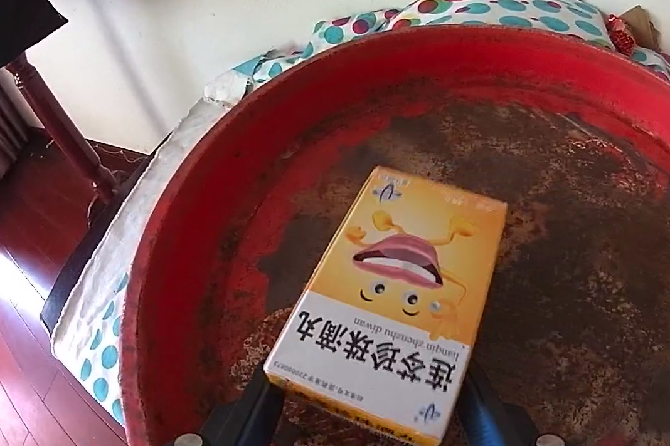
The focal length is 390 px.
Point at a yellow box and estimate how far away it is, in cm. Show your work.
Pixel: (375, 340)
Edge pixels: (318, 264), (476, 332)
Span in the image = √((476 − 318)² + (332 − 264)²) = 172 px
Physical span ≈ 5.0 cm
Depth = focal length × physical span ÷ span in the image = 390 × 5.0 ÷ 172 = 11.3 cm
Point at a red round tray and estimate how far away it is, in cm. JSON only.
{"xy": [654, 312], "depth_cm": 13.6}
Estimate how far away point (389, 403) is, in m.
0.094
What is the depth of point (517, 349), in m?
0.137
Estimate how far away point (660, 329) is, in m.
0.132
